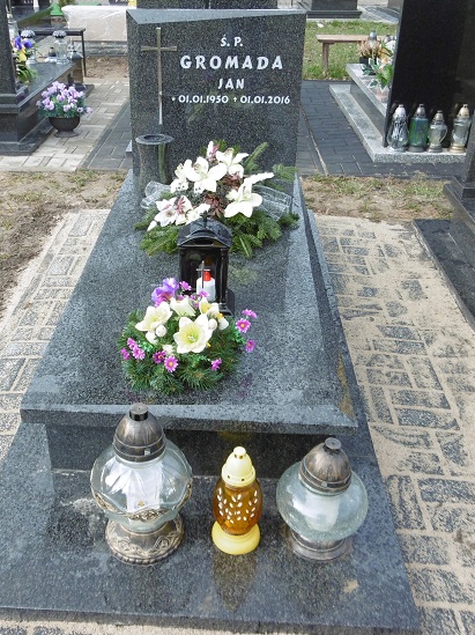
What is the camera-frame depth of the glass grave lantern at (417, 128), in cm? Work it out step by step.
Opposite edges: (421, 104), (416, 151)
Actual size parallel to the image plane ≈ 31.5 cm
Apparent size = sqrt((421 - 416)^2 + (151 - 104)^2) = 47 px
Focal length ≈ 640 px
Depth = focal length * actual size / apparent size = 640 * 31.5 / 47 = 428.9 cm
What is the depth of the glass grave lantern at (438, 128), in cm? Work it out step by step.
Opposite edges: (441, 110), (434, 152)
Actual size parallel to the image plane ≈ 28.2 cm
Apparent size = sqrt((441 - 434)^2 + (152 - 110)^2) = 43 px
Depth = focal length * actual size / apparent size = 640 * 28.2 / 43 = 419.7 cm
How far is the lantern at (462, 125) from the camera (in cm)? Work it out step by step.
Opposite edges: (465, 104), (456, 151)
Actual size parallel to the image plane ≈ 31.5 cm
Apparent size = sqrt((465 - 456)^2 + (151 - 104)^2) = 48 px
Depth = focal length * actual size / apparent size = 640 * 31.5 / 48 = 420.0 cm
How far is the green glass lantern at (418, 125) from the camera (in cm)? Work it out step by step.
Opposite edges: (421, 104), (416, 151)
Actual size parallel to the image plane ≈ 31.5 cm
Apparent size = sqrt((421 - 416)^2 + (151 - 104)^2) = 47 px
Depth = focal length * actual size / apparent size = 640 * 31.5 / 47 = 428.9 cm
